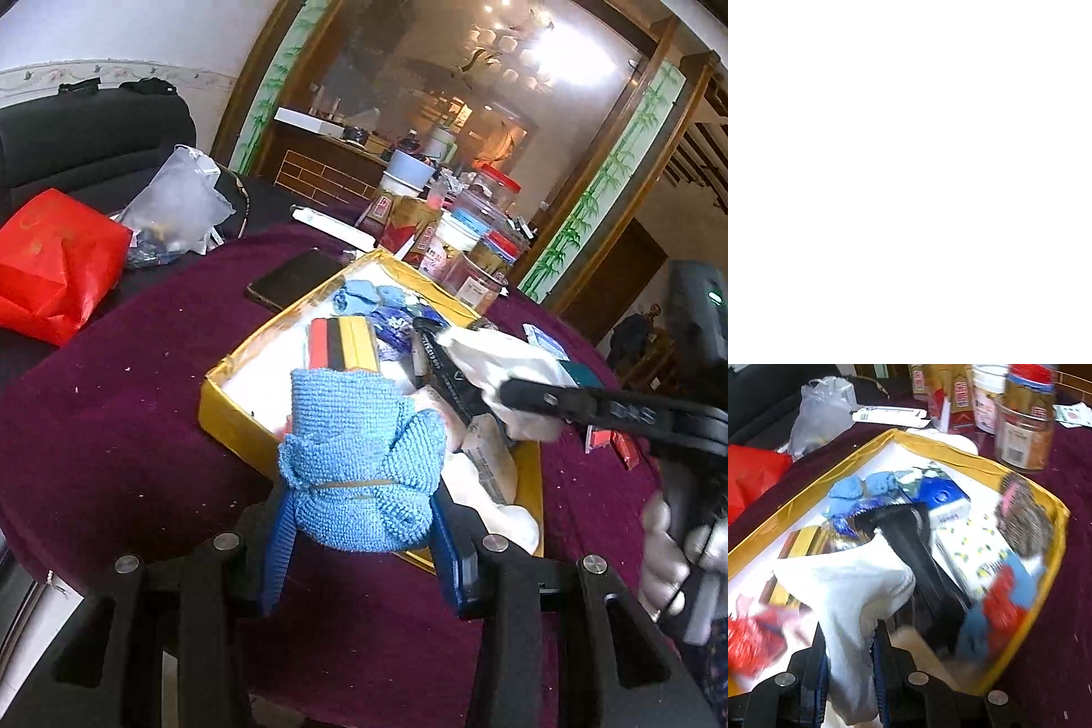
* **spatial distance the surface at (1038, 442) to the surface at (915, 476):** 17.0 cm
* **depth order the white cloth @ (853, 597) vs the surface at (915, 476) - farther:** the surface at (915, 476)
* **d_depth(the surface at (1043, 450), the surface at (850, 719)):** 20.5 cm
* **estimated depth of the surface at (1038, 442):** 28.2 cm
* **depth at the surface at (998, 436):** 32.0 cm
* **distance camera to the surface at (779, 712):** 5.4 cm
